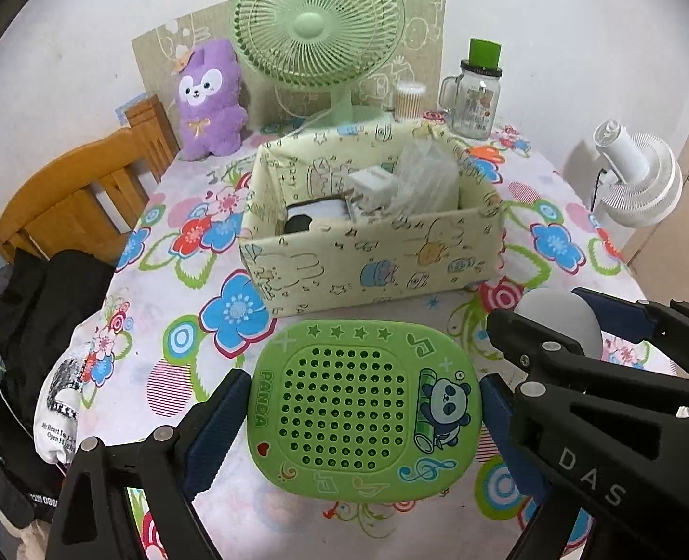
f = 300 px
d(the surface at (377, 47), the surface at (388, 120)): 7.5 inches
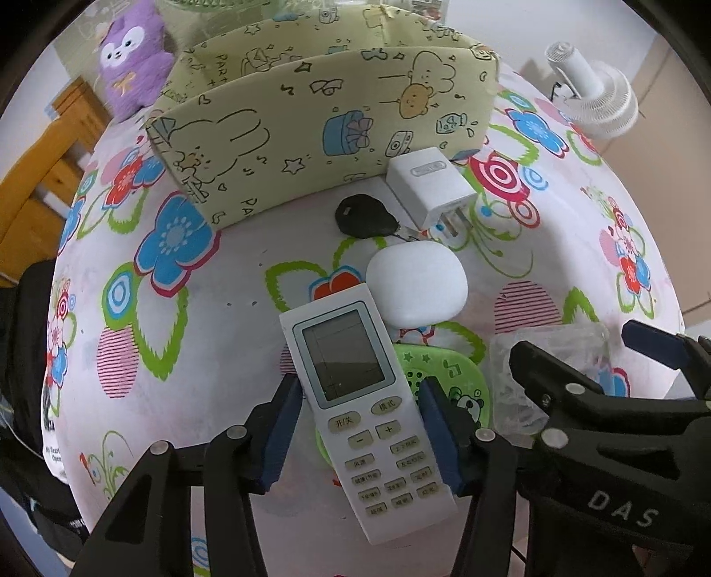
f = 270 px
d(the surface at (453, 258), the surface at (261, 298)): 4.4 inches
